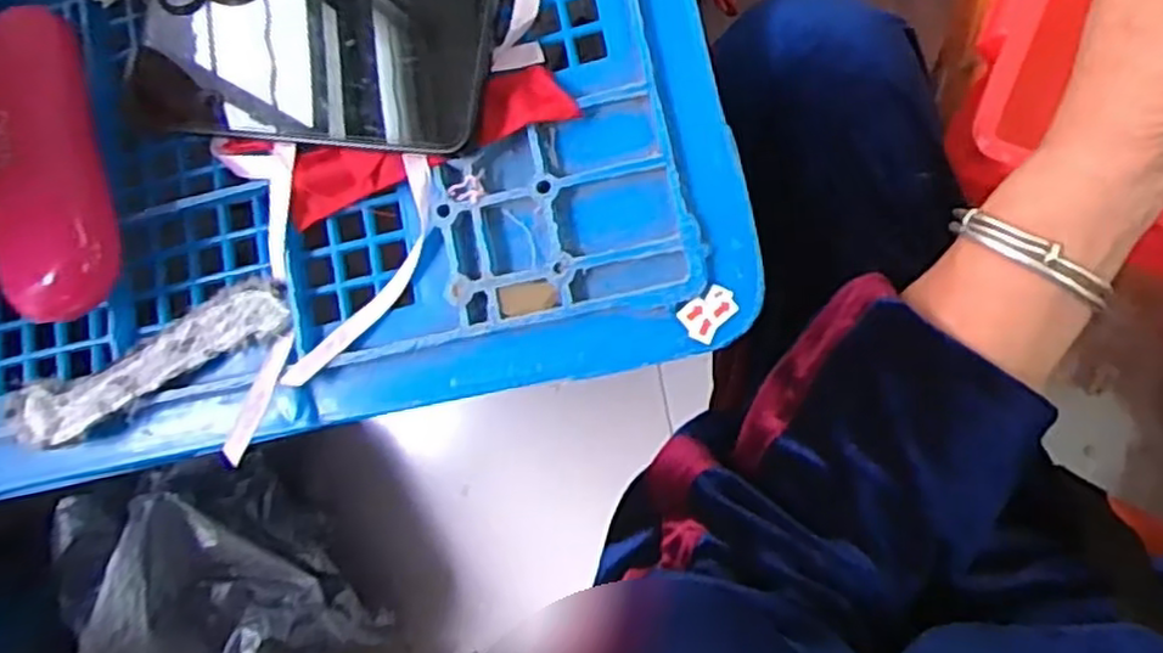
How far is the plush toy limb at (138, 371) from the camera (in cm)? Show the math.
Edges: (14, 432), (286, 298)
True size ≈ 13.4 cm
Apparent size = √((286 − 14)² + (432 − 298)²) = 303 px
Focal length ≈ 830 px
Depth = focal length × true size ÷ apparent size = 830 × 13.4 ÷ 303 = 36.7 cm
